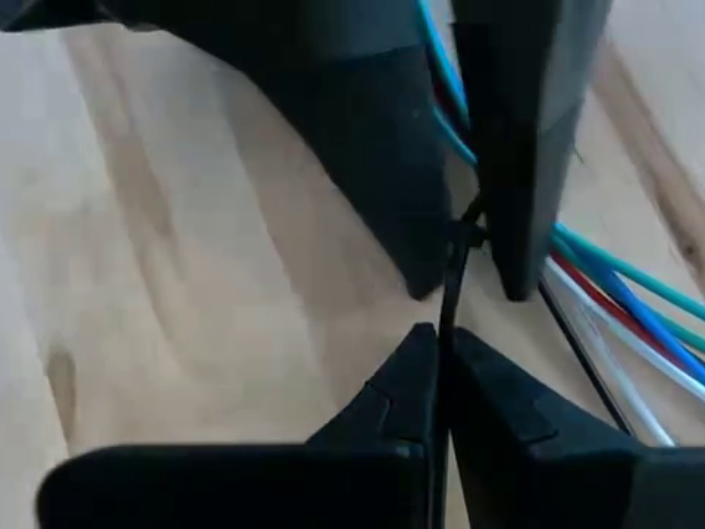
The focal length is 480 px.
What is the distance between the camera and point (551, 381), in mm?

107 millimeters

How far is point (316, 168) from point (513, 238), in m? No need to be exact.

0.07 meters

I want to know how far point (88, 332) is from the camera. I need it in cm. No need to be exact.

15 centimeters

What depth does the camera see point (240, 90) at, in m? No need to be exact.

0.14 meters

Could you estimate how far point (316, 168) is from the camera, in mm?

131 millimeters

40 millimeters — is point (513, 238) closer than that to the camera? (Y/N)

N

